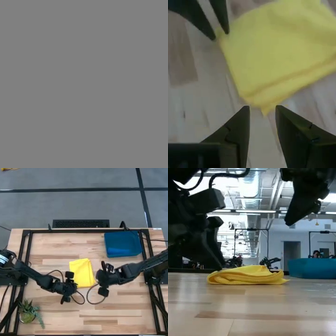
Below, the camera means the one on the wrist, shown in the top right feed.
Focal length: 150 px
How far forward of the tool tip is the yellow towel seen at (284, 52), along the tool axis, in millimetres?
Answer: about 165 mm
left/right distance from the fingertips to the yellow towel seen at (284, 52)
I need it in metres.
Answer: right by 0.051 m
